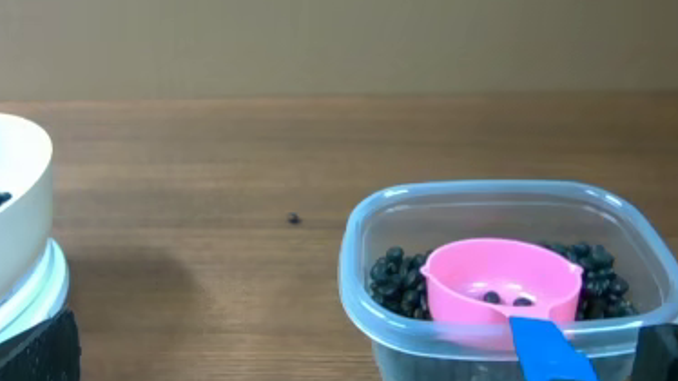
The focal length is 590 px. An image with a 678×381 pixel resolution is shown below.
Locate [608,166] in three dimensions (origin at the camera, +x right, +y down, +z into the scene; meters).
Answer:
(0.228, -0.021, 0.487)

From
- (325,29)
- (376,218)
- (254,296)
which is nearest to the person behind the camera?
(376,218)

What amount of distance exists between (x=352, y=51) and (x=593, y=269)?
361 millimetres

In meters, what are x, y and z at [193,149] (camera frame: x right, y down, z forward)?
(-0.132, -0.038, 0.538)

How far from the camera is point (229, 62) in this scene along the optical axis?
0.613 meters

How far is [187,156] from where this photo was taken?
52.6cm

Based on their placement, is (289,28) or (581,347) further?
(289,28)

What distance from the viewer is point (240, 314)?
14.33 inches

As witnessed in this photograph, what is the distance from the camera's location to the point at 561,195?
33.1 cm

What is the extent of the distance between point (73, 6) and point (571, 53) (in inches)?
20.16

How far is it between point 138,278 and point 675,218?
1.247 feet

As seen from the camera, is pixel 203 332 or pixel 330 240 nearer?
pixel 203 332

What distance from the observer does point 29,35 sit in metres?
0.605

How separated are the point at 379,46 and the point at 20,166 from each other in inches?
13.90

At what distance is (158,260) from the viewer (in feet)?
1.344

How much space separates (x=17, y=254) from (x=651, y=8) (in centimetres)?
58.3

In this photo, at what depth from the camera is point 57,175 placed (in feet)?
1.665

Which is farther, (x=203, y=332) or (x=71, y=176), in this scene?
(x=71, y=176)

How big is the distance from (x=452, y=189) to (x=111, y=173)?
309 millimetres

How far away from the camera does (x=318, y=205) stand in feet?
1.495

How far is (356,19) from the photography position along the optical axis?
0.581m

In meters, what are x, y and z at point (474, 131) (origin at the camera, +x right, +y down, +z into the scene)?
(0.127, -0.056, 0.545)

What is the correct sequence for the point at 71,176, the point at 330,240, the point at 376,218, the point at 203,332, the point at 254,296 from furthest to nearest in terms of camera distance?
the point at 71,176
the point at 330,240
the point at 254,296
the point at 203,332
the point at 376,218
